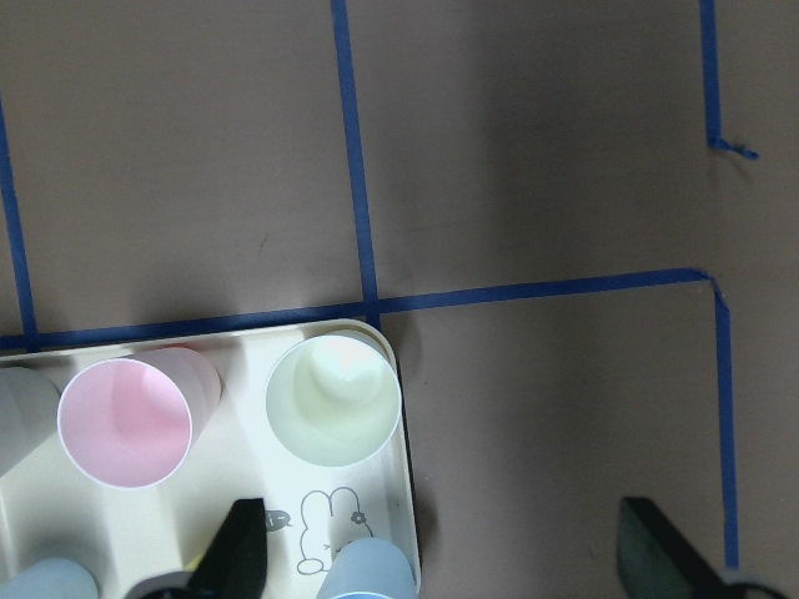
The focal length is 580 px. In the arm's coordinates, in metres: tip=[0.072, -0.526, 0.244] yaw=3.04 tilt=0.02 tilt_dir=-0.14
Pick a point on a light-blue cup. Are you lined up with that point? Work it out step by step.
Light-blue cup: pixel (370, 568)
Going straight down, the gripper lands at: (427, 347)
Offset right in the image ≈ -0.037 m
Offset up in the image ≈ -0.131 m
Image right, in the arm's axes = (cos(yaw), sin(yaw)) = (cos(3.04), sin(3.04)) = (-0.995, 0.101)
Image up, in the arm's axes = (-sin(yaw), cos(yaw)) = (-0.101, -0.995)
Move = offset right · image right + offset up · image up = -0.037 · (-0.995, 0.101) + (-0.131) · (-0.101, -0.995) = (0.050, 0.127) m
New position = tip + move = (0.072, -0.526) + (0.050, 0.127) = (0.122, -0.399) m
Length of the move = √(0.050² + 0.127²) = 0.136 m
Lined up (within 0.02 m)? 0.136 ≥ 0.02, so no
